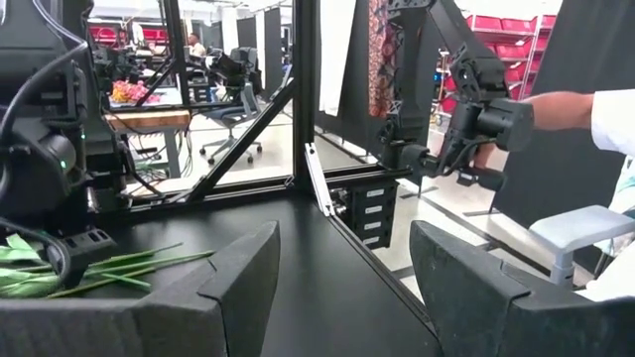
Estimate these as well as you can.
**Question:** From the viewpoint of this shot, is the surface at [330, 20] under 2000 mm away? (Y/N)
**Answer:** N

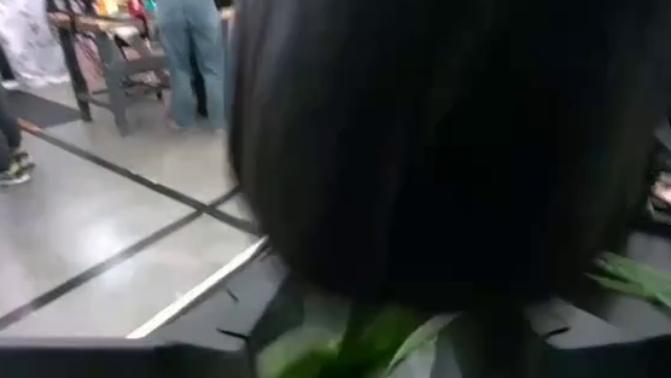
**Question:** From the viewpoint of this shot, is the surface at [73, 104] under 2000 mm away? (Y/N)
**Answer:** N

